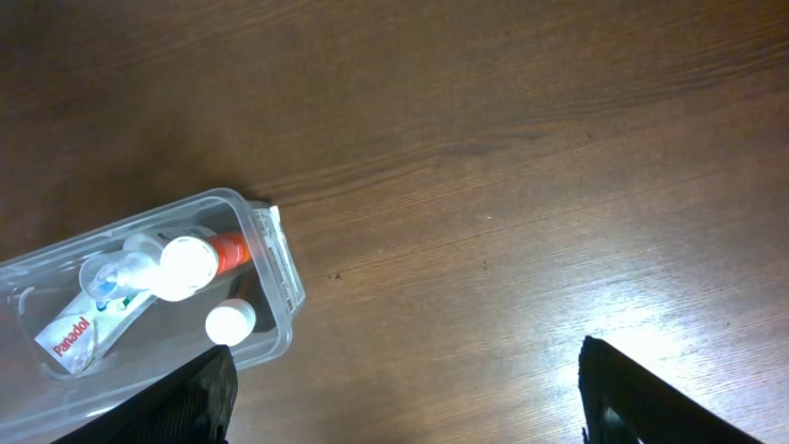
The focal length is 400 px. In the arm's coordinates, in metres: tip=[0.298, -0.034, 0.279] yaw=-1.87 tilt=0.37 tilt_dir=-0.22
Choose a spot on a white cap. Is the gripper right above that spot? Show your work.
White cap: pixel (231, 316)
Going straight down, the gripper lands at: (401, 238)
Gap right in the picture ≈ -0.119 m
Gap up in the picture ≈ -0.045 m
Picture right, in the arm's axes = (cos(yaw), sin(yaw)) = (cos(-1.87), sin(-1.87)) = (-0.295, -0.956)
Picture up, in the arm's axes = (-sin(yaw), cos(yaw)) = (0.956, -0.295)
Move = gap right × picture right + gap up × picture up = -0.119 × (-0.295, -0.956) + (-0.045) × (0.956, -0.295) = (-0.008, 0.127) m
New position = tip + move = (0.298, -0.034) + (-0.008, 0.127) = (0.290, 0.093) m
Length of the move = √((-0.008)² + 0.127²) = 0.127 m
Lined up (within 0.02 m)? 0.127 ≥ 0.02, so no
